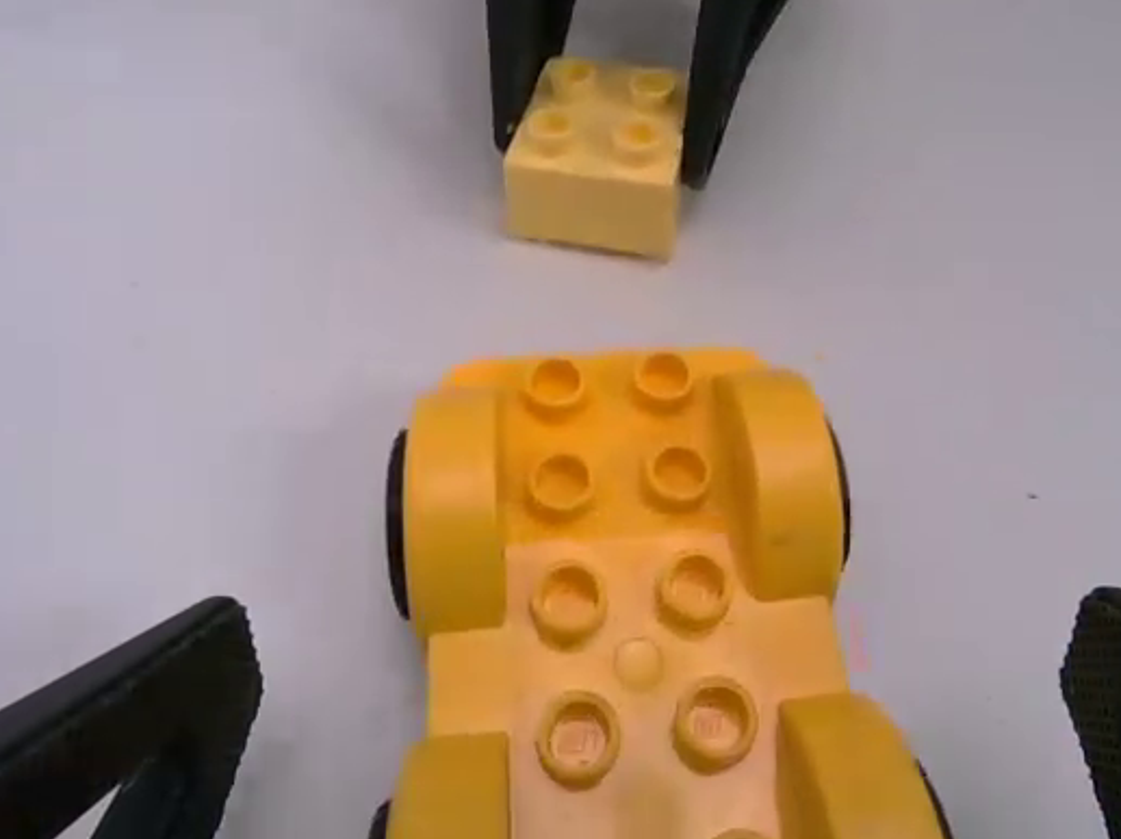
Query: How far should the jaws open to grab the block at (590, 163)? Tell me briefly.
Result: About 32 mm across.
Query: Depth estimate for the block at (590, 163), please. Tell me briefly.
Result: Depth: 158 mm.
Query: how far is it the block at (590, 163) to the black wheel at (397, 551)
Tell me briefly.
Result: That's roughly 79 mm.
